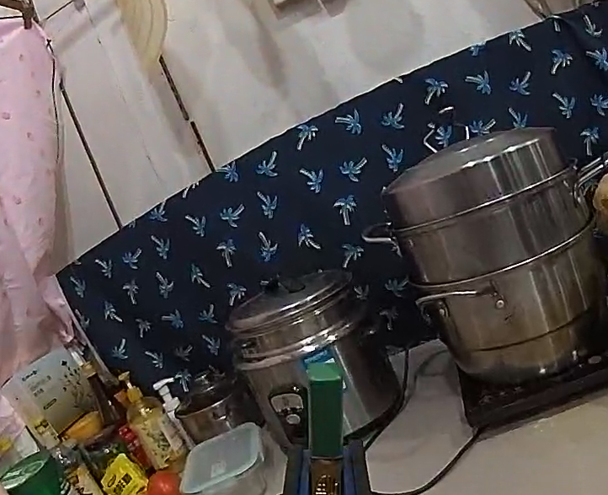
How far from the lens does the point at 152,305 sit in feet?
3.758

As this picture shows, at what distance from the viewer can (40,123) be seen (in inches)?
45.21

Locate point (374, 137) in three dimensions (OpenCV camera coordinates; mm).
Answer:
(130, -211, 972)

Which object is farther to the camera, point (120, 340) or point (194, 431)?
point (120, 340)

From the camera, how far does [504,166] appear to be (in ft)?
1.947

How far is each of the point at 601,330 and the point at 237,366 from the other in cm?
56.8

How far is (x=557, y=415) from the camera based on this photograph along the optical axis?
0.609 metres

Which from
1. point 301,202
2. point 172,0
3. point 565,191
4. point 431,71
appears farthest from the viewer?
point 172,0

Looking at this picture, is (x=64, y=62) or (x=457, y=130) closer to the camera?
(x=457, y=130)

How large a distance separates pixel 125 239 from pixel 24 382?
0.385 meters

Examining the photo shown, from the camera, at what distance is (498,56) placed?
35.39 inches

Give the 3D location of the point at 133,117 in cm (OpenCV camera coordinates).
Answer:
(-40.5, -32.0, 118.4)

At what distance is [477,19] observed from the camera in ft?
3.303

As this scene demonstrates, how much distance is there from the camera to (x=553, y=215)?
1.967ft

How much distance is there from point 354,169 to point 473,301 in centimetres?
43.1

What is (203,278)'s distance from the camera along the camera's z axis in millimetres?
1106

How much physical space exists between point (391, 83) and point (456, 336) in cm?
50.7

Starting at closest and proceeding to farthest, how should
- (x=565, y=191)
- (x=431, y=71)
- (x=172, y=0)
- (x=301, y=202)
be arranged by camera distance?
(x=565, y=191), (x=431, y=71), (x=301, y=202), (x=172, y=0)

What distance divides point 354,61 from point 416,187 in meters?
0.523

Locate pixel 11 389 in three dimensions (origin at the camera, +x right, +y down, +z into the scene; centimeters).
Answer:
(-63.3, 27.8, 96.5)

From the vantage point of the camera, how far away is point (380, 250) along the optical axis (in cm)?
101.4

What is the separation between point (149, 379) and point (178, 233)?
0.380m

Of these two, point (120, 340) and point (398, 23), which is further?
point (120, 340)
